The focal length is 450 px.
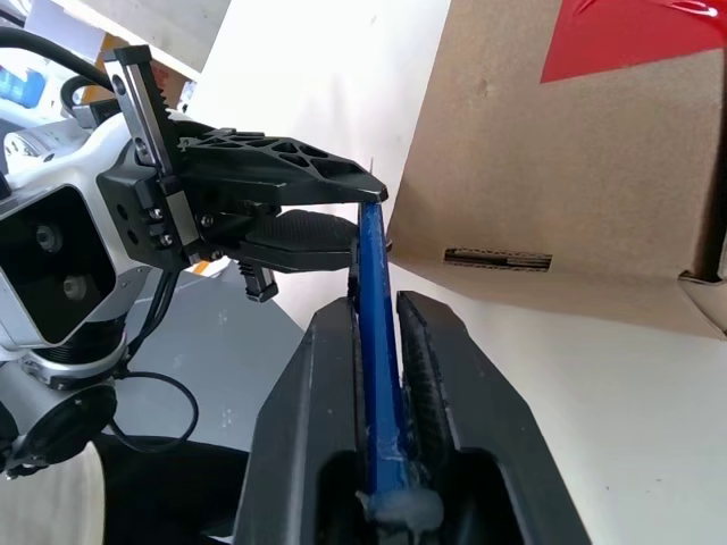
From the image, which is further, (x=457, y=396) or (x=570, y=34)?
(x=570, y=34)

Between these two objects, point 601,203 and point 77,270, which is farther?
point 77,270

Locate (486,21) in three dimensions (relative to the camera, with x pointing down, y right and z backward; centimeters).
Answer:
(-8.5, 4.5, -15.0)

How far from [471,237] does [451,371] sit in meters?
0.071

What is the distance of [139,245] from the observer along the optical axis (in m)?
0.163

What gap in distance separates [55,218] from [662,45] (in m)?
0.171

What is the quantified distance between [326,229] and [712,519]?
14.3 cm

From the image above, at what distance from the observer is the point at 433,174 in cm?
15.0

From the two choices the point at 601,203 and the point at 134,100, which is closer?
the point at 601,203

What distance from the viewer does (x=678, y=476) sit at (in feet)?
0.434

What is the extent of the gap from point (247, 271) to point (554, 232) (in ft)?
0.432

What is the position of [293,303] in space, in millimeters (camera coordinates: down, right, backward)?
(22, -40, -307)

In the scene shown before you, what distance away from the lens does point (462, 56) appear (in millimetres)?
153

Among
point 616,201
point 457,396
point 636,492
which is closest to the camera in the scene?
point 457,396

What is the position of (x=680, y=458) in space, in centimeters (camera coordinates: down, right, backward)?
(5.6, 9.9, -13.3)

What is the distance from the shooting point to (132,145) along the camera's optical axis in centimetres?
16.2

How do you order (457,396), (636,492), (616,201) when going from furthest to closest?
(636,492) → (616,201) → (457,396)

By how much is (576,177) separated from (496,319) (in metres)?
0.089

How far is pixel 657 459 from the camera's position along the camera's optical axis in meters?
0.137

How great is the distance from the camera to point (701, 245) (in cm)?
8.9

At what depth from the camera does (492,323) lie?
0.189 m

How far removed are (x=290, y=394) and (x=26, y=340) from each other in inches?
4.64

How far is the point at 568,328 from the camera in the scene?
16.5 centimetres
